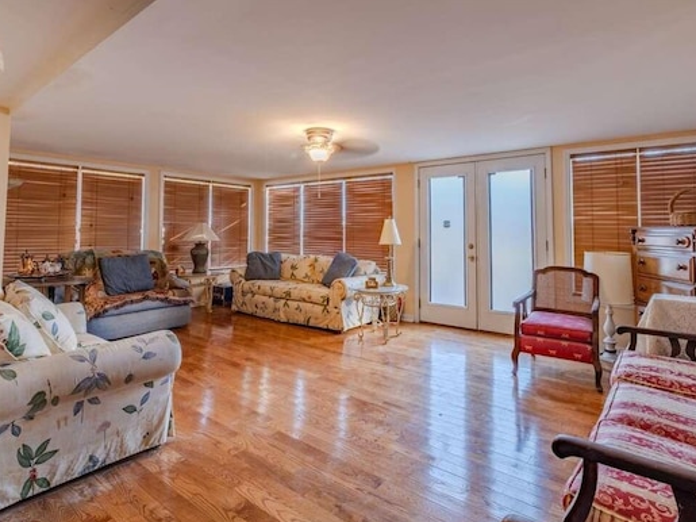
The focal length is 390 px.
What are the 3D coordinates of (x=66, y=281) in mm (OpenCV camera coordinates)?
(-3038, 229, 4227)

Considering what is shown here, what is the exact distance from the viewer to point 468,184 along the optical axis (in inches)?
187

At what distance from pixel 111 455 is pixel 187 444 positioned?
0.36 meters

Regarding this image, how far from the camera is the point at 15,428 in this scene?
5.26 ft

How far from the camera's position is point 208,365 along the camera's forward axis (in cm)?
342

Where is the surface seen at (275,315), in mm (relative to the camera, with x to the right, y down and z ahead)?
(-993, 750, 5281)

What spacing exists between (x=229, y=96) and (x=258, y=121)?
1.88 feet

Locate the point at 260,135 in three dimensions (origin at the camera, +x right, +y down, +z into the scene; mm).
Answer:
(-871, -1241, 3875)

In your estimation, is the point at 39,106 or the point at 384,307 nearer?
the point at 39,106

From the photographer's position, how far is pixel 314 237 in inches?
252

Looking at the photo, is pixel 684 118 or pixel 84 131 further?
pixel 84 131

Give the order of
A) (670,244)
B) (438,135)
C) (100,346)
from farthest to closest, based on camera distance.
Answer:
(438,135) → (670,244) → (100,346)

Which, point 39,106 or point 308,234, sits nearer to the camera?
point 39,106

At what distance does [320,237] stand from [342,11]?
462 cm

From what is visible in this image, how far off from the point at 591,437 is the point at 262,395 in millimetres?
2072

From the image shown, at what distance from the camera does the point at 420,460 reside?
1.97m

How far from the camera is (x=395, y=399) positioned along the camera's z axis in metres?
2.72

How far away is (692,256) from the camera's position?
8.82ft

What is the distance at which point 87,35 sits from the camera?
205cm

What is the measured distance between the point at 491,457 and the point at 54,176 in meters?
5.74

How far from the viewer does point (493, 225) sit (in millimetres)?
4603

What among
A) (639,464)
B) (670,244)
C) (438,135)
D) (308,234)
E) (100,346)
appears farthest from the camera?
(308,234)

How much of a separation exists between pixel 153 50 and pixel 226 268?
4.87 m
